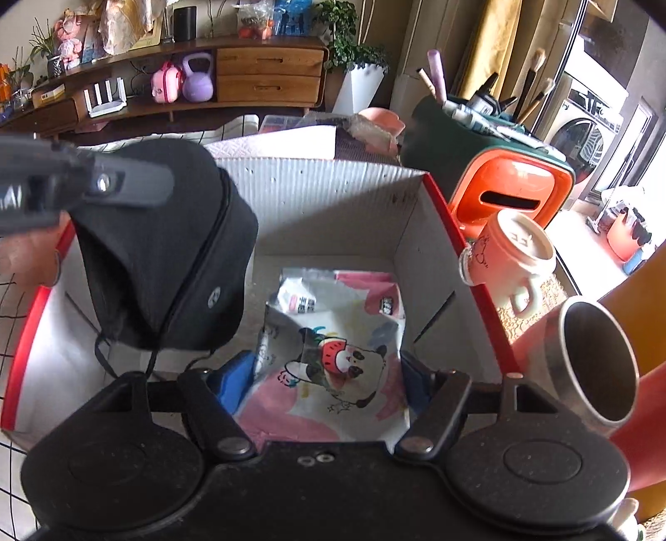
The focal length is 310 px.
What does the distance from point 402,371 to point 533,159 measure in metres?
0.26

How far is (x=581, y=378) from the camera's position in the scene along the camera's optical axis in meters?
0.15

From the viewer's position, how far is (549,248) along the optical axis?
24.5cm

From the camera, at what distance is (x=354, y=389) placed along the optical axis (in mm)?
132

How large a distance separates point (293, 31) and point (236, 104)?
0.52 m

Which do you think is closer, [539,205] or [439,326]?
[439,326]

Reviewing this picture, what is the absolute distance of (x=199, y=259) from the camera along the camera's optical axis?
14.1 centimetres

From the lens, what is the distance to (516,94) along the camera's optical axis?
0.98 meters

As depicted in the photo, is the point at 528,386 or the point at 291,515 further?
the point at 528,386

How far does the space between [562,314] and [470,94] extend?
4.305 feet

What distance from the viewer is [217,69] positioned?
1097mm

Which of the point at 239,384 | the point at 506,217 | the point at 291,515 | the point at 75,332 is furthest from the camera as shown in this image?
the point at 506,217

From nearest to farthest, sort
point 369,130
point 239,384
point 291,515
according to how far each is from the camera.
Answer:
point 291,515
point 239,384
point 369,130

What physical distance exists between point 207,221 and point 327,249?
15.7 centimetres

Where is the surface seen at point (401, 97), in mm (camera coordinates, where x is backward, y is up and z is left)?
(-1319, 927, -374)

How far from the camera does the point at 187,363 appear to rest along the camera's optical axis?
0.698ft

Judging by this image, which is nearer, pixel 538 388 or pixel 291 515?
pixel 291 515

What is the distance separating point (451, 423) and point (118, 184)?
0.416ft

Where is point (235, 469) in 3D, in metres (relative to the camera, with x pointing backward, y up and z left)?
(-0.052, -0.037, 0.018)

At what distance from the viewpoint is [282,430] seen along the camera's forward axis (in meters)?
0.12

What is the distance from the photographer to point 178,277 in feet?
0.44

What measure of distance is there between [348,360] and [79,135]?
2077mm

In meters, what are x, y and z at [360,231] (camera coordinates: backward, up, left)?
(-0.274, 0.046, -0.030)
